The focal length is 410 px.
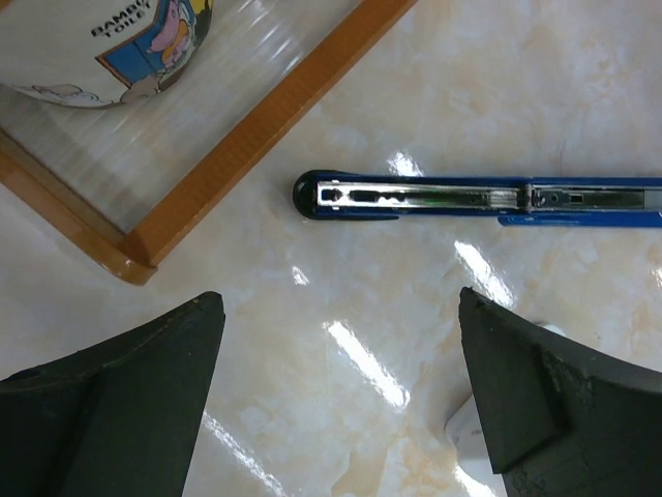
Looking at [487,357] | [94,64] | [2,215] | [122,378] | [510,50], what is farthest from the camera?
[510,50]

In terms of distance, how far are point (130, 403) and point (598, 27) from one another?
0.35 metres

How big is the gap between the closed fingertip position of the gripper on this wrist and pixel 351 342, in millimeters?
111

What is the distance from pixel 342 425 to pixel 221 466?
3.01 inches

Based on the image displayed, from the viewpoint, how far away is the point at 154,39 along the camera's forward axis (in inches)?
6.13

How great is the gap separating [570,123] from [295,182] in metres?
0.20

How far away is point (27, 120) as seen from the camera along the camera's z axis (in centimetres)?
21.1

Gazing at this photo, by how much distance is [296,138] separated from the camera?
24.2 centimetres

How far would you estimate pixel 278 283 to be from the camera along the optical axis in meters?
0.24

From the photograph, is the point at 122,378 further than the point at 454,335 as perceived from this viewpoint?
No

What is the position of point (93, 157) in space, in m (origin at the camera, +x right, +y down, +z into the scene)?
(-0.133, -0.050, 0.219)

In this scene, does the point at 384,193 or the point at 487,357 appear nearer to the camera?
the point at 487,357

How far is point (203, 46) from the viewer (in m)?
0.23

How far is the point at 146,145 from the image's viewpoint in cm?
22.4

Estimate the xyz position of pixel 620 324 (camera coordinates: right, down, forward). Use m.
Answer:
(0.207, 0.055, 0.292)

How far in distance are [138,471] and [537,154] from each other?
28.2 centimetres

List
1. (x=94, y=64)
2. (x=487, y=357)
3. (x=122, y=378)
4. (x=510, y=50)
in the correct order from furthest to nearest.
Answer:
(x=510, y=50), (x=94, y=64), (x=487, y=357), (x=122, y=378)

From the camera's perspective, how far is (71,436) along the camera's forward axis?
6.8 centimetres

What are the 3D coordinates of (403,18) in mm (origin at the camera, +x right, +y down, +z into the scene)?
(42, -145, 252)

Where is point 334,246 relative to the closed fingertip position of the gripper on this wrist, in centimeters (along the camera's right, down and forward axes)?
(-0.2, -2.0, 9.9)

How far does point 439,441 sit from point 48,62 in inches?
11.28

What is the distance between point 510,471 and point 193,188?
0.595ft

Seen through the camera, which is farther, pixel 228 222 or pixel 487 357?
pixel 228 222

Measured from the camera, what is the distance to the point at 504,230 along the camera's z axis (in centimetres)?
27.0

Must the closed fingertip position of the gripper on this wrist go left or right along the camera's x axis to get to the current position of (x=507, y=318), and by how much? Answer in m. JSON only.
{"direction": "right", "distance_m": 0.046}

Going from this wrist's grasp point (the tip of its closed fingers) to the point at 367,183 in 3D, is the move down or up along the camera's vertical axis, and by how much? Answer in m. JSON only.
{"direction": "up", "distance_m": 0.055}

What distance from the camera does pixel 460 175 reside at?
10.35 inches
